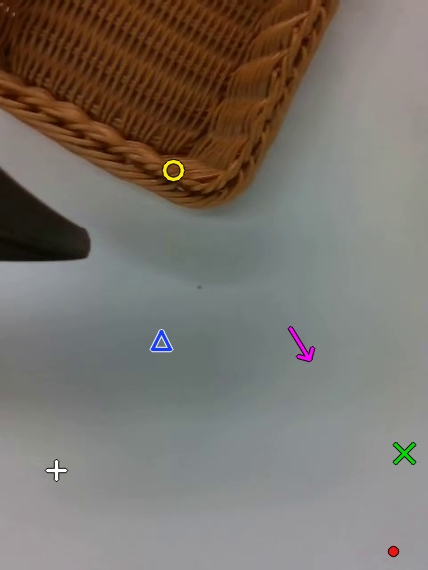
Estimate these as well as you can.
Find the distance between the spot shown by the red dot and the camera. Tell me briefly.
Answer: Somewhere near 37.2 cm.
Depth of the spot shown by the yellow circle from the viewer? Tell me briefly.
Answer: Looks like 29.7 cm.
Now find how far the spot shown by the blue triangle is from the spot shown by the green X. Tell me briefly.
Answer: About 18.7 cm, straight-line.
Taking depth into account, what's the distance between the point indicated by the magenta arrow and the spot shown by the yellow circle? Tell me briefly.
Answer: Best guess: 15.9 cm.
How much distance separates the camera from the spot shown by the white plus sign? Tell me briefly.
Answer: 33.0 cm or so.
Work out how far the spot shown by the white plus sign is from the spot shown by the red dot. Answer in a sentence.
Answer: They're about 23.3 cm apart.
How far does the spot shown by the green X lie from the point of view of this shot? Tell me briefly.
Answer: Somewhere near 37.7 cm.
